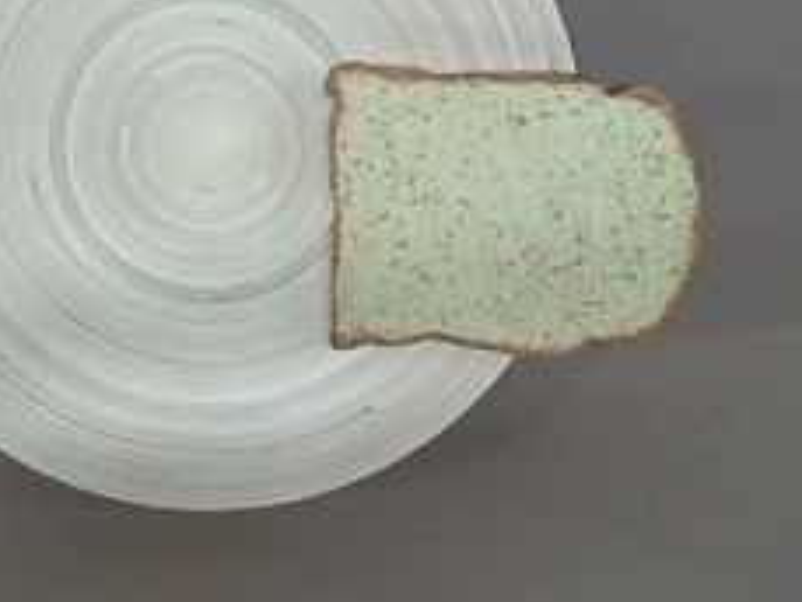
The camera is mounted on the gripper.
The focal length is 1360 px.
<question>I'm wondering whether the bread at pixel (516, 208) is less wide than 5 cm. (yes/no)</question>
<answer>no</answer>
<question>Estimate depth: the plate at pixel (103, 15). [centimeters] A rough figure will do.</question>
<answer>55</answer>
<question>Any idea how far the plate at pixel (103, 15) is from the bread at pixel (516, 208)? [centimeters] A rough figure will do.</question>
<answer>18</answer>
